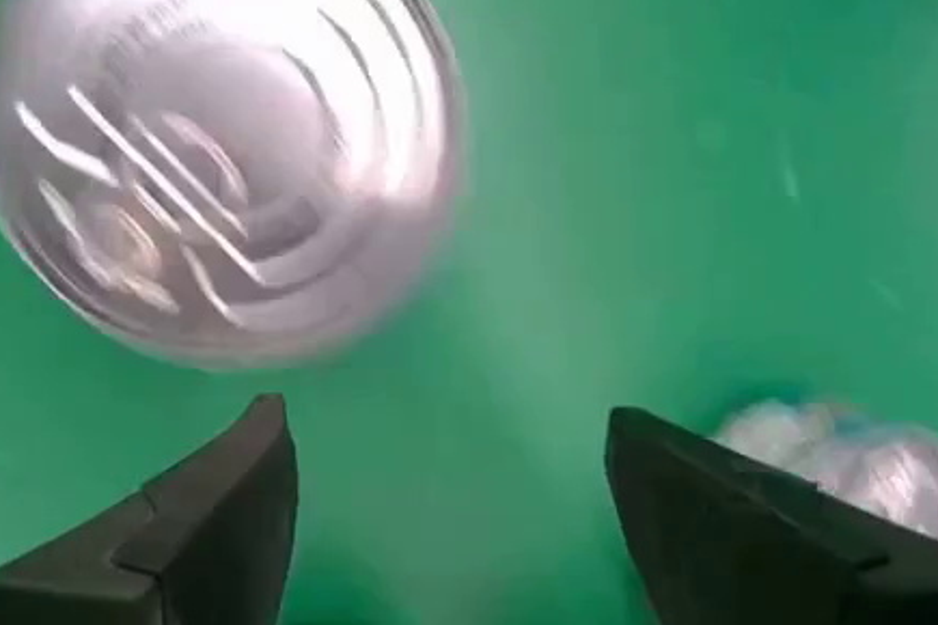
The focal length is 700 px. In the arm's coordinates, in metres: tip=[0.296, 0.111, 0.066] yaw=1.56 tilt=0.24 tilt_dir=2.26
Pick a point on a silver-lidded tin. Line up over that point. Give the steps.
Silver-lidded tin: pixel (162, 82)
Spot straight below the gripper: (385, 330)
Offset right in the image: about -0.047 m
Offset up in the image: about 0.056 m
Image right, in the arm's axes = (cos(yaw), sin(yaw)) = (cos(1.56), sin(1.56)) = (0.011, 1.000)
Image up, in the arm's axes = (-sin(yaw), cos(yaw)) = (-1.000, 0.011)
Move = offset right * image right + offset up * image up = -0.047 * (0.011, 1.000) + 0.056 * (-1.000, 0.011) = (-0.057, -0.046) m
New position = tip + move = (0.296, 0.111) + (-0.057, -0.046) = (0.239, 0.065) m
Length of the move = sqrt((-0.057)^2 + (-0.046)^2) = 0.073 m
Lined up before moving (within 0.02 m)? 0.073 >= 0.02, so no
